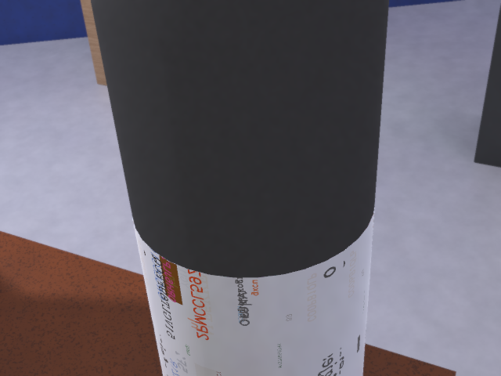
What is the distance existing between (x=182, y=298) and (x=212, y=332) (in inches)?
0.62

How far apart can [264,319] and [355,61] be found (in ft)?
0.291

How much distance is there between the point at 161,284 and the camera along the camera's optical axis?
0.221m

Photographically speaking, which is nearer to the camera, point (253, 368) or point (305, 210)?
point (305, 210)

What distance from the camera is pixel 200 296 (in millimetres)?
210

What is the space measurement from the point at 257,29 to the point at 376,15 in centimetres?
3.7

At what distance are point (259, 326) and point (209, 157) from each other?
0.066 metres

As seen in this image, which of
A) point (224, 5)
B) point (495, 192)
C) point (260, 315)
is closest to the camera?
point (224, 5)

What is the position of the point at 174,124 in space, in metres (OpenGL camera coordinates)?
(-0.020, 0.017, -0.175)

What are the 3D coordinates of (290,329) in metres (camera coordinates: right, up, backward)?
(0.013, -0.047, -0.216)

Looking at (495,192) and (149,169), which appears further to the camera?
(495,192)

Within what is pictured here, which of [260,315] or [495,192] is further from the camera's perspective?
[495,192]

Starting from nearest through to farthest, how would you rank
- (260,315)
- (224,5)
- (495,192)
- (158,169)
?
(224,5), (158,169), (260,315), (495,192)

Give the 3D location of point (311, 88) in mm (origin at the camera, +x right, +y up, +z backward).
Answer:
(16, 26, -169)

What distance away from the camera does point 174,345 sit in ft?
0.776

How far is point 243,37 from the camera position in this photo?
6.17 inches

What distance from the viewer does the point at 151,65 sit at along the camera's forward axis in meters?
0.168

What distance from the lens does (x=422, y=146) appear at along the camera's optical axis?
1.755 meters

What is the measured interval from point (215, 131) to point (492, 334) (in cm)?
115.9

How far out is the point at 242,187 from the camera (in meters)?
0.182

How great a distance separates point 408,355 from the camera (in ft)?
3.835

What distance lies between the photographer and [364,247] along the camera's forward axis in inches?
8.74

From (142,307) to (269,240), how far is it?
0.238m
